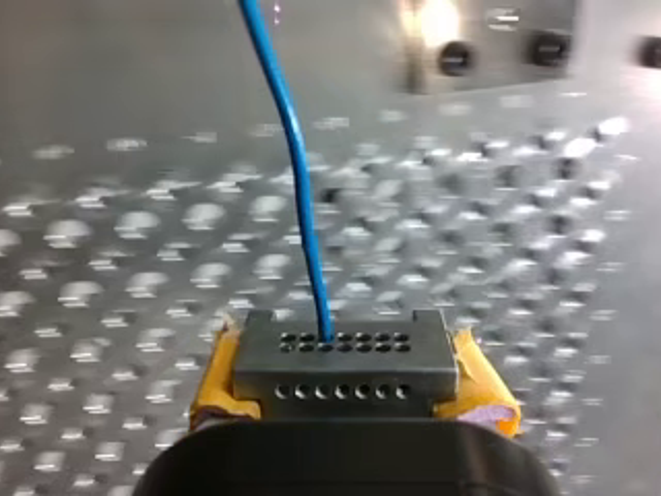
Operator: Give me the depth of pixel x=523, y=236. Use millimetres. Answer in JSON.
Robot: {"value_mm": 218}
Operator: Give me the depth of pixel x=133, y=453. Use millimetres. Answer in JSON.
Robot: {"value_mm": 218}
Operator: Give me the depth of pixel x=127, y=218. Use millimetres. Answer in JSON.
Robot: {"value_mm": 189}
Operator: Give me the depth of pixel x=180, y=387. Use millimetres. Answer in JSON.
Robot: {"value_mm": 213}
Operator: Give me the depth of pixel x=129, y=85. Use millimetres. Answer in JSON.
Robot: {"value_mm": 176}
